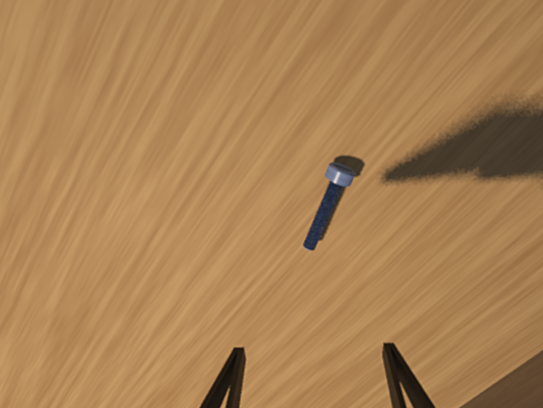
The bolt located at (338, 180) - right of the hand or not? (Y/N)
Y
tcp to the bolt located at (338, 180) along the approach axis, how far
~9.3 centimetres
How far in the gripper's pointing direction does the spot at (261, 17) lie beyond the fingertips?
~11.2 centimetres
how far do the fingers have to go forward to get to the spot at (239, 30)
~11.2 centimetres
